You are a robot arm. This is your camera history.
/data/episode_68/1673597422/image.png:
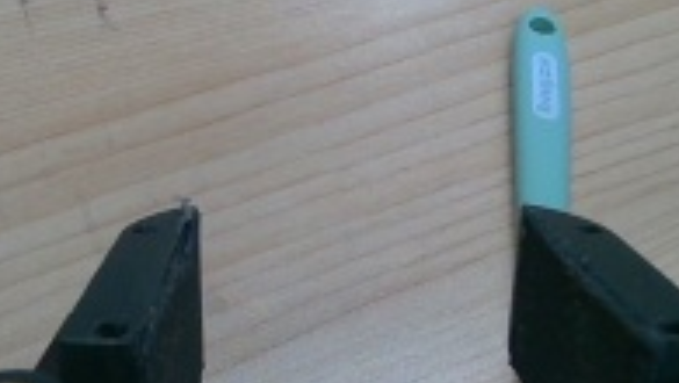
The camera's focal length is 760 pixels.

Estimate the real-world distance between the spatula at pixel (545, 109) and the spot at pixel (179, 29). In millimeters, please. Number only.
104
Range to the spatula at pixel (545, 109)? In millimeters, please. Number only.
202
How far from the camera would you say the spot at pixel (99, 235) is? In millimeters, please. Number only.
176
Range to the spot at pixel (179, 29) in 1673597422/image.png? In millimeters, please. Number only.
218
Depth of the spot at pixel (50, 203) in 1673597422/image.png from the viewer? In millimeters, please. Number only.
179
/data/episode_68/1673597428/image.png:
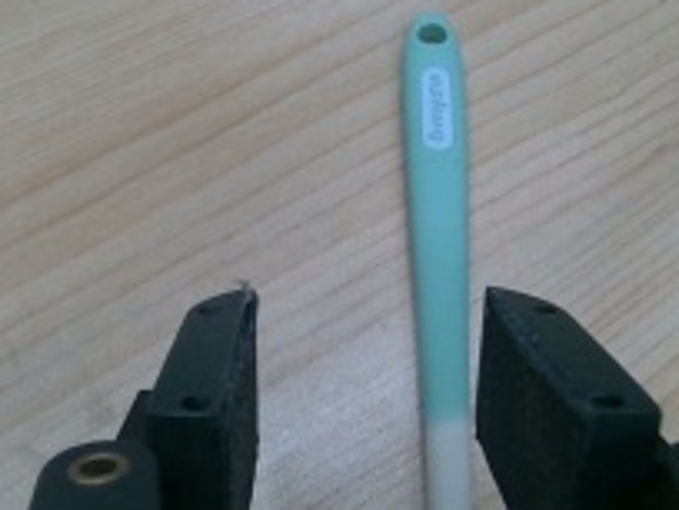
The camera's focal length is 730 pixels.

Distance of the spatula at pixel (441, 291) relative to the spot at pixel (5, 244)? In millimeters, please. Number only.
103
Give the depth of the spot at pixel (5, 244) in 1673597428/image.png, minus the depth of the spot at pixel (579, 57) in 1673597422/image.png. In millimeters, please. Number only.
-56
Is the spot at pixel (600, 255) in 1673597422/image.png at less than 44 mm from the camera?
No.
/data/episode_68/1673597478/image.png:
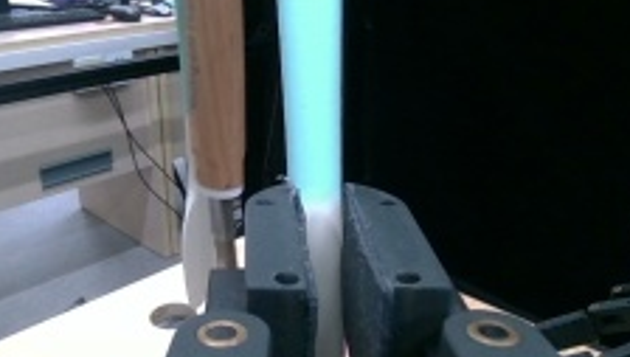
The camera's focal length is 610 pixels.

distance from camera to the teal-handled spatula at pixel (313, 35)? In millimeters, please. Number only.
95
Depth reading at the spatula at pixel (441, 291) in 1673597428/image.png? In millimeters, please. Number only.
160
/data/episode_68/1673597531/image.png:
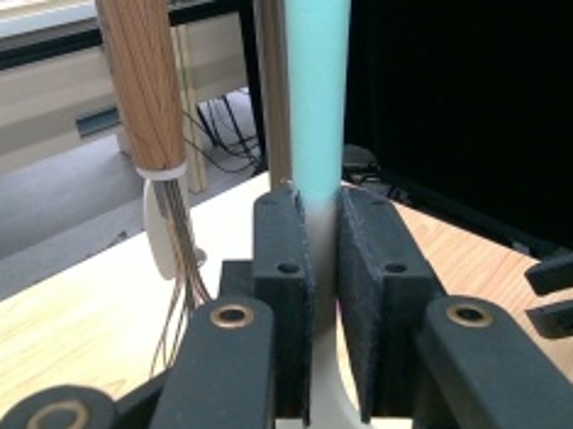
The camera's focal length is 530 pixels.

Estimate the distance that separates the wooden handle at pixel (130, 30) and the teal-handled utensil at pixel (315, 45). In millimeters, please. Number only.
69
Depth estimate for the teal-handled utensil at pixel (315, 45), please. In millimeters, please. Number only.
90
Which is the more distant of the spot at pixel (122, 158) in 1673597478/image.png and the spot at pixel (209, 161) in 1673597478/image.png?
spot at pixel (122, 158) in 1673597478/image.png
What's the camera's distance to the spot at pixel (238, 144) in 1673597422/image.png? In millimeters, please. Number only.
195
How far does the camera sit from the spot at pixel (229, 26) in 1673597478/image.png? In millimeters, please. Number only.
202
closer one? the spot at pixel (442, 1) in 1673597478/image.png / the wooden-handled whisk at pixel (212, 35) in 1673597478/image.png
wooden-handled whisk at pixel (212, 35) in 1673597478/image.png
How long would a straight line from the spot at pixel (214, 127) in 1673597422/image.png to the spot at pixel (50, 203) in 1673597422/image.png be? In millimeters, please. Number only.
46
